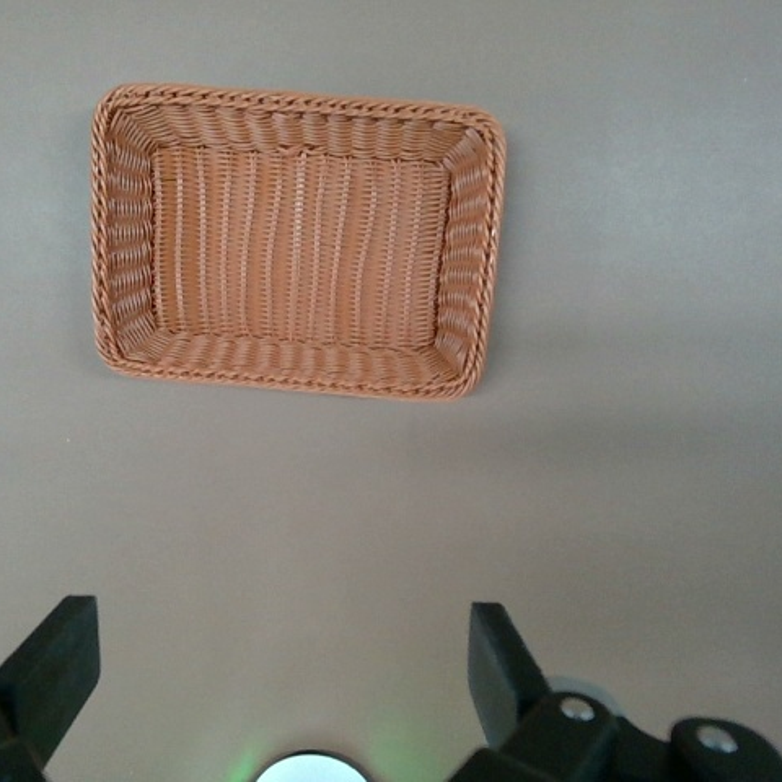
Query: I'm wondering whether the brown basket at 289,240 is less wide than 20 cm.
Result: no
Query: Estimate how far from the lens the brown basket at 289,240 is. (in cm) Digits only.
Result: 59.5
